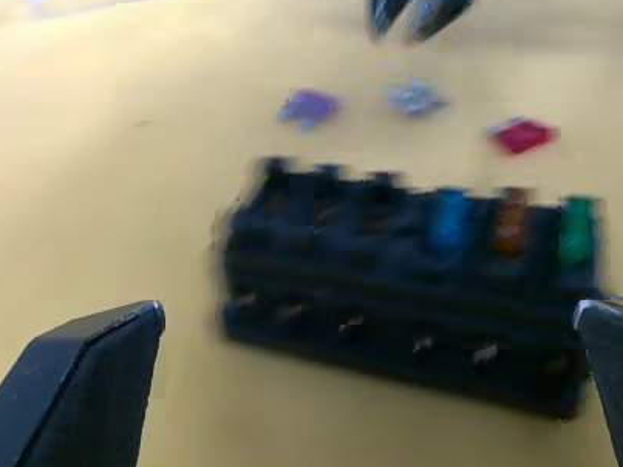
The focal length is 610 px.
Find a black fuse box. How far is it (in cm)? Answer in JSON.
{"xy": [413, 293], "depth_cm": 14.2}
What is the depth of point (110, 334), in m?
0.082
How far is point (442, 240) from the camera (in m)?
0.143
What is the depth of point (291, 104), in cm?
25.4
